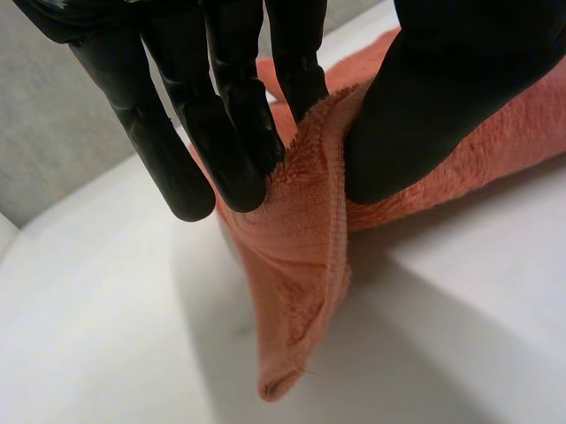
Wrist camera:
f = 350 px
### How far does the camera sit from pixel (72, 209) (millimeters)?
Around 517 mm.

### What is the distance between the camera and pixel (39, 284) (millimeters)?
Roughly 329 mm.

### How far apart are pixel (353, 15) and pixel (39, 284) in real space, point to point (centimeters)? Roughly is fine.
They're about 74 cm apart.

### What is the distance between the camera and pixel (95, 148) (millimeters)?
That's 618 mm.

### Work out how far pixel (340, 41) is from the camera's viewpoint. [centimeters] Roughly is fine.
Maybe 61 cm.

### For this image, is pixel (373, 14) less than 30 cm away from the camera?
no

